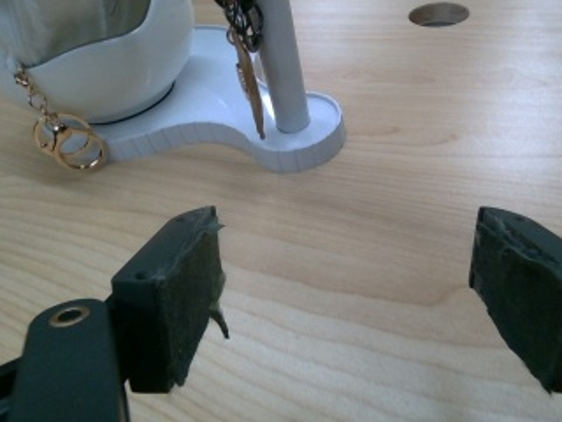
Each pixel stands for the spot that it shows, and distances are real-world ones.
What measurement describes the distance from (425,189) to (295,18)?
0.819ft

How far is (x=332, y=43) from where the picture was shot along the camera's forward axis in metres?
0.31

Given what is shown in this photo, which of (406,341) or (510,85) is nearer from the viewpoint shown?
(406,341)

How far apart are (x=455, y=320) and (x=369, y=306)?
33mm

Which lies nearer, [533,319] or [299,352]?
[533,319]

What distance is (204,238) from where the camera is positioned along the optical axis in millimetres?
89

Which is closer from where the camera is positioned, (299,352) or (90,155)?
(299,352)

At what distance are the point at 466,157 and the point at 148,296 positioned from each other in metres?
0.18

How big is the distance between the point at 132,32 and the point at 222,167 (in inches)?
3.38

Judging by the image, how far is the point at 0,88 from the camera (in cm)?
22.8

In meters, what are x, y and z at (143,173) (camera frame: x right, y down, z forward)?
(-0.084, -0.023, 0.244)

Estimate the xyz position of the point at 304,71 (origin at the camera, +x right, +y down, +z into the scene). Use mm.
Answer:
(19, -107, 290)

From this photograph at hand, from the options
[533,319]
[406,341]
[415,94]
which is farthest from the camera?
[415,94]

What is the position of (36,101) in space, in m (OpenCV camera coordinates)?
(-0.133, -0.060, 0.219)

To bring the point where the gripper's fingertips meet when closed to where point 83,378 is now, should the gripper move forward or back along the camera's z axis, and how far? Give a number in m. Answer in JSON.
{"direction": "back", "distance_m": 0.056}

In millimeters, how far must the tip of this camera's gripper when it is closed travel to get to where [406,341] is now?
57

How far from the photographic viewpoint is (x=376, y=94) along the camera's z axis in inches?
9.85

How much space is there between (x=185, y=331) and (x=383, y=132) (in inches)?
7.10

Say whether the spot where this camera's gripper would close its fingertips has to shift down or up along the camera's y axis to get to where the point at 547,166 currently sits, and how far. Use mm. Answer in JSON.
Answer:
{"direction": "up", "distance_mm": 31}

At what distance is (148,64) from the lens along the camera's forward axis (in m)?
0.23

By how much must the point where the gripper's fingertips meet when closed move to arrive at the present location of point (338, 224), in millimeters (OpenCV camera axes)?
(9, -2, 73)

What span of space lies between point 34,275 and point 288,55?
0.17 meters

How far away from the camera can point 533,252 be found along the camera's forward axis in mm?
73

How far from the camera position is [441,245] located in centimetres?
16.3

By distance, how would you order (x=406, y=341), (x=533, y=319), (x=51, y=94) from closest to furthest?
(x=533, y=319)
(x=406, y=341)
(x=51, y=94)

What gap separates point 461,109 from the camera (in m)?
0.22

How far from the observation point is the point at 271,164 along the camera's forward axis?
0.714 feet
